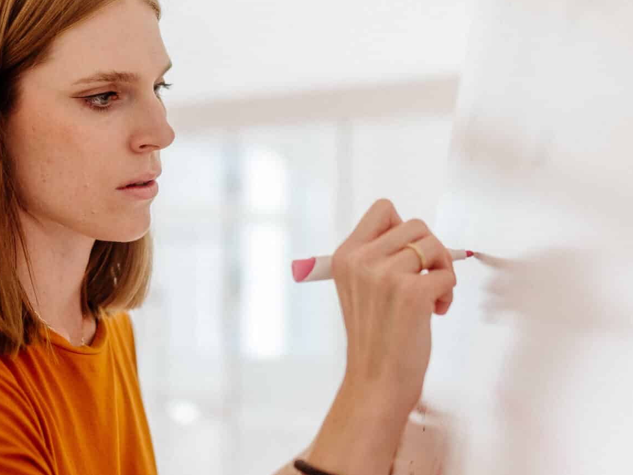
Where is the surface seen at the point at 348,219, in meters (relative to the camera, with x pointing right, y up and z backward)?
(0.08, 0.05, -3.10)

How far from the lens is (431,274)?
65 centimetres

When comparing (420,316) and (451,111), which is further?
(451,111)

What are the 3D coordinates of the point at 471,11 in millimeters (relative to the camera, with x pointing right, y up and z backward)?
(399, 583, -3020)

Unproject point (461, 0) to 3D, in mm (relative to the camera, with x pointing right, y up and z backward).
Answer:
(368, 604, -2975)

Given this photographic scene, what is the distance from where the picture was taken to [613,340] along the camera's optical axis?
38 cm

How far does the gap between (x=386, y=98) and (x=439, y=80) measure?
16 cm

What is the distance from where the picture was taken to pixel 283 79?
3277 millimetres

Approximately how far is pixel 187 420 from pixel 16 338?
2.61 meters

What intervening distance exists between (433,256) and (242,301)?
2664 millimetres

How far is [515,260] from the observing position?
0.60 metres

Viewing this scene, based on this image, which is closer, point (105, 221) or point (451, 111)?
point (105, 221)

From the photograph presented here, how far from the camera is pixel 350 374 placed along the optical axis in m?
0.66

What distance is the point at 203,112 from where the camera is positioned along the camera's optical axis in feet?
11.2

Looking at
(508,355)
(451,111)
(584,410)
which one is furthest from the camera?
(451,111)

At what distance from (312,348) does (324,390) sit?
12 centimetres

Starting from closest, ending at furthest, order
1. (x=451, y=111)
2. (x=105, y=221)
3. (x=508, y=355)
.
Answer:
(x=508, y=355), (x=105, y=221), (x=451, y=111)

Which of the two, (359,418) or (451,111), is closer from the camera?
(359,418)

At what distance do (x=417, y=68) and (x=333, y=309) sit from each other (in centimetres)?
67

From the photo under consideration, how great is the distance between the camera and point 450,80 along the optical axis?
299 centimetres

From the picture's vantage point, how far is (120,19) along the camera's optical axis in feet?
2.77

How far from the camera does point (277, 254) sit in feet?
10.7

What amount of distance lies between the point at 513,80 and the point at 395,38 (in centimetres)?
243
